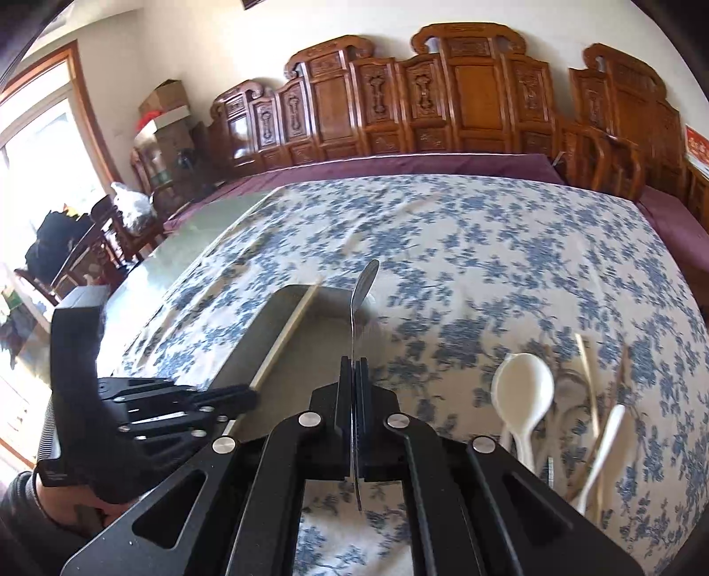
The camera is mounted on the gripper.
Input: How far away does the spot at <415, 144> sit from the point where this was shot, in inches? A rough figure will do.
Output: 42
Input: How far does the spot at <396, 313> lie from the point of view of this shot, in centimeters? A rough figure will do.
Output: 30
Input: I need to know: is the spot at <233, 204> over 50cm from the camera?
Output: yes
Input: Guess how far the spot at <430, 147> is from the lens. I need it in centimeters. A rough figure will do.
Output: 106
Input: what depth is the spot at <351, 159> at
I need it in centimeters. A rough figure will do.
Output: 117
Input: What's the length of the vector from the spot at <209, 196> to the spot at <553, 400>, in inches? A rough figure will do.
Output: 73
